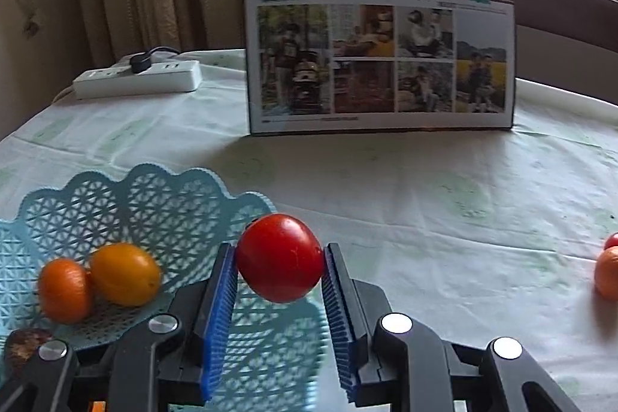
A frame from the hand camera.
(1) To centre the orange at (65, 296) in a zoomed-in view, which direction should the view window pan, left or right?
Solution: Left.
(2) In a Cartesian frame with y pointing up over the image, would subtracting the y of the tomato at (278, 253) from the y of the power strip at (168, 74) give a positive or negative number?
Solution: Positive.
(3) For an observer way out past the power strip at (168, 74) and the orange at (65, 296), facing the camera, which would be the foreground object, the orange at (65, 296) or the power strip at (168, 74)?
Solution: The power strip.
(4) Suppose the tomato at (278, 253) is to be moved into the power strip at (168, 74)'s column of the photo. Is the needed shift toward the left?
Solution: Yes.
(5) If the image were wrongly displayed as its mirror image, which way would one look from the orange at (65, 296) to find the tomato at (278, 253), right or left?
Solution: Left.
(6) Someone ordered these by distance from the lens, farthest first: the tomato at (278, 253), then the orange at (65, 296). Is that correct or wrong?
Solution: Wrong.
